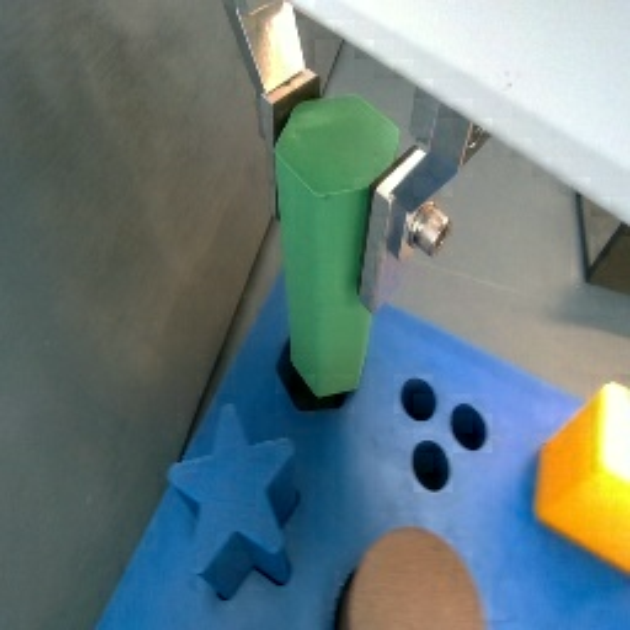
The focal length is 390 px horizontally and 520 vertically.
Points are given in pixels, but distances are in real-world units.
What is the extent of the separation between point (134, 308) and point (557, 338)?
11.28 inches

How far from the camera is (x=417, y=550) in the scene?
0.401ft

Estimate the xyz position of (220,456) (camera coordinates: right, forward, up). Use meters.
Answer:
(-0.031, 0.135, -0.037)

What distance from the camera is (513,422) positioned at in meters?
0.195

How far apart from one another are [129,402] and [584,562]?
0.229 metres

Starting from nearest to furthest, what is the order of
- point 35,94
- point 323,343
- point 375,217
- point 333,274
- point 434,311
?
point 375,217 → point 333,274 → point 323,343 → point 35,94 → point 434,311

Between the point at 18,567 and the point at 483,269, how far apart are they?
1.045 ft

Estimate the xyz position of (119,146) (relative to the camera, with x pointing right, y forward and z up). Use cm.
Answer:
(-11.2, 22.8, 7.7)

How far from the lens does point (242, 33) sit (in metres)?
0.123

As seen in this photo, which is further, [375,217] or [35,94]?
[35,94]

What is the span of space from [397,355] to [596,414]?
0.090 metres

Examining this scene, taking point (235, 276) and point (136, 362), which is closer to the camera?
point (136, 362)

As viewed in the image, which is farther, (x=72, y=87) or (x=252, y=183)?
(x=252, y=183)

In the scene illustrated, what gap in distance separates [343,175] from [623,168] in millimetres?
74

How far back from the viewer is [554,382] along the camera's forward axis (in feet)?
0.856

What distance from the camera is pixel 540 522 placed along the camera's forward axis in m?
0.174

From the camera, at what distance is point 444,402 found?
0.654ft

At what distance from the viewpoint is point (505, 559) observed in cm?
16.7

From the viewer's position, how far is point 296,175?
0.122 metres

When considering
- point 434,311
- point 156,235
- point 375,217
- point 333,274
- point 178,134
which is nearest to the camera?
point 375,217

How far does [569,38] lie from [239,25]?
0.313ft

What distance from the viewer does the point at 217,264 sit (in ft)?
0.887

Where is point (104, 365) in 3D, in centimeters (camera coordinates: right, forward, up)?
(-10.9, 20.5, -1.9)
